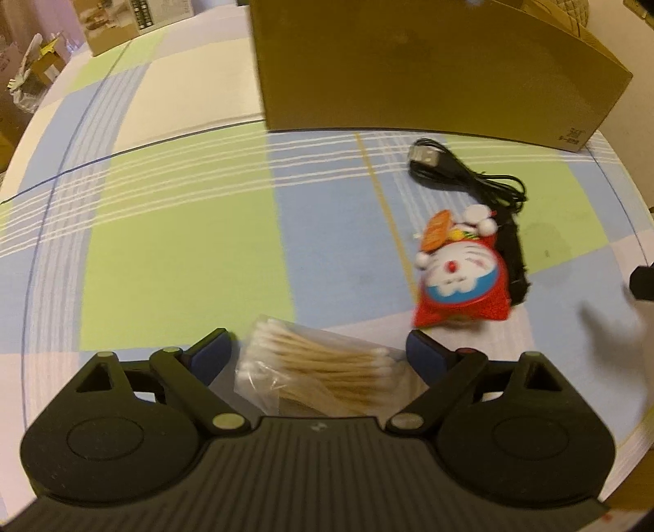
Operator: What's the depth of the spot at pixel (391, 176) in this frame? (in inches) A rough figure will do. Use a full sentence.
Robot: Along the camera's viewing axis, the spot at pixel (391, 176) is 8 inches out.
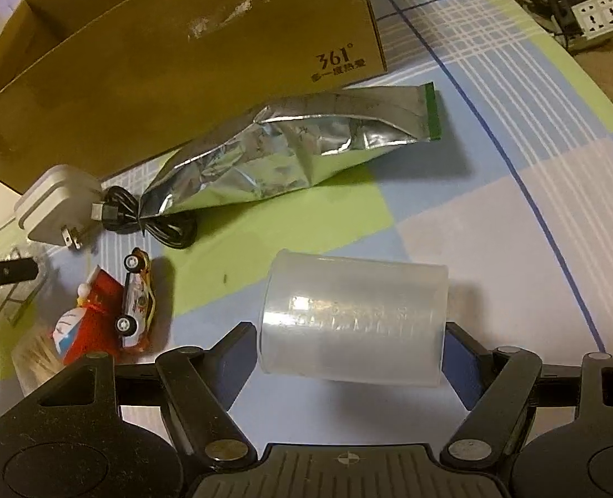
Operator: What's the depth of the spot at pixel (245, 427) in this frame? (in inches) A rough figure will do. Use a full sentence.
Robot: Along the camera's viewing axis, the spot at pixel (245, 427) is 8 inches out.
